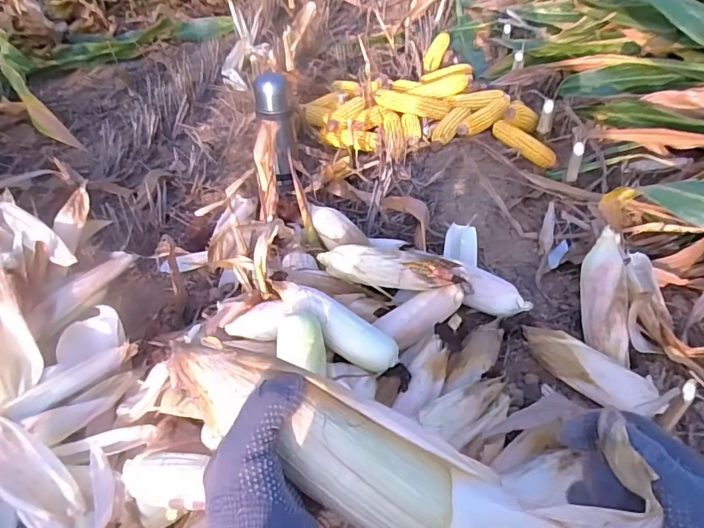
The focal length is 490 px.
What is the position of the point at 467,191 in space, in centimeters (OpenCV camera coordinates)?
(27.5, -17.4, 116.7)

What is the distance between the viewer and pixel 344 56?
1835 mm

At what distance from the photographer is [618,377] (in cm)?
76.1

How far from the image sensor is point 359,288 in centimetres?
87.2

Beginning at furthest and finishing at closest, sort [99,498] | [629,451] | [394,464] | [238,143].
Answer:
[238,143] → [99,498] → [394,464] → [629,451]

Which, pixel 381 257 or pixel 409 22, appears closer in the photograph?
pixel 381 257

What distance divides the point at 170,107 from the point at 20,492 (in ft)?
4.140

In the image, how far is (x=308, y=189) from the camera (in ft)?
3.952

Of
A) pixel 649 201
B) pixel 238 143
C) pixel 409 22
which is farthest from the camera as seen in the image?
pixel 409 22

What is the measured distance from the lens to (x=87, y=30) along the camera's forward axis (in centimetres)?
214.3

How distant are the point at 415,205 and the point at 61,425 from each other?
0.753 m

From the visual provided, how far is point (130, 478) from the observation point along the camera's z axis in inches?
25.30

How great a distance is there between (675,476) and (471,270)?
0.665 m

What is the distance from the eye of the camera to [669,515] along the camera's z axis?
234 mm

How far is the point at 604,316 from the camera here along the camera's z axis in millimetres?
829

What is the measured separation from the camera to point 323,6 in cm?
233.9

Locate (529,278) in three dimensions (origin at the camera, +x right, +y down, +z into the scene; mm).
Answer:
(362, 29, 998)

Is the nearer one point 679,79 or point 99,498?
point 99,498

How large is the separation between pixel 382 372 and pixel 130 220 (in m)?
0.750

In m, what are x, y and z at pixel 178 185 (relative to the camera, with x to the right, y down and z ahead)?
(-0.451, -0.203, 1.271)

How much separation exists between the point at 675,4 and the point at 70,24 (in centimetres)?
225.1

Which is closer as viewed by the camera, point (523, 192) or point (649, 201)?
point (649, 201)

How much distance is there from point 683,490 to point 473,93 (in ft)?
4.691
